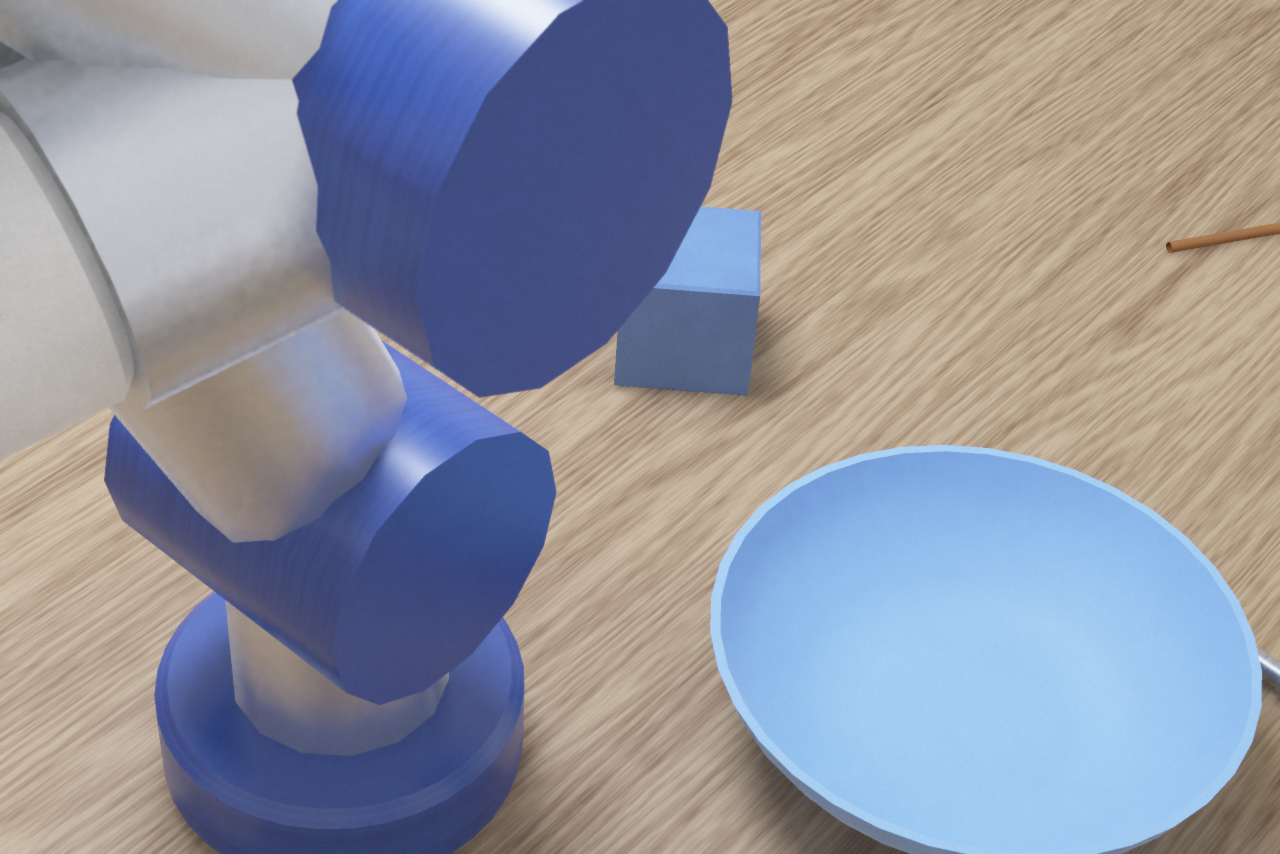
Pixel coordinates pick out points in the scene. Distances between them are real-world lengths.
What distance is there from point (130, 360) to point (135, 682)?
0.332m

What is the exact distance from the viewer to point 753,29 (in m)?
0.992

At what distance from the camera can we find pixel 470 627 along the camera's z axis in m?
0.607

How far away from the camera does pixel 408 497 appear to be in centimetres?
54.9

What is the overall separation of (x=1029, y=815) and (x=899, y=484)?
0.121 meters

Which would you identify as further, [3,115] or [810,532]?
[810,532]

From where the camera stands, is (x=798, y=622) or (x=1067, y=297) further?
(x=1067, y=297)

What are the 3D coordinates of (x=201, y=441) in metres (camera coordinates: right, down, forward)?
(-0.102, 0.003, 0.516)

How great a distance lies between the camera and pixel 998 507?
2.406ft

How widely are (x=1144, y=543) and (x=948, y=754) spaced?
97 millimetres

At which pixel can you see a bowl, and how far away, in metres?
[984,654], 0.717 metres

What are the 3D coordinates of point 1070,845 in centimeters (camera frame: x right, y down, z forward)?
(12.6, 12.3, 64.8)

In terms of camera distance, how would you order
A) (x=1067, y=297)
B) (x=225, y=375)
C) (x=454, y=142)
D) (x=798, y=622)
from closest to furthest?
(x=454, y=142) < (x=225, y=375) < (x=798, y=622) < (x=1067, y=297)

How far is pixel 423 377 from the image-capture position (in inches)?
23.08

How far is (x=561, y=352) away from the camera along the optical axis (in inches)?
16.32

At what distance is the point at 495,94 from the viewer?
35.8 centimetres

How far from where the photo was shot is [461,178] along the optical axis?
36.2cm

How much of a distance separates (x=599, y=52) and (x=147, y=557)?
1.327ft
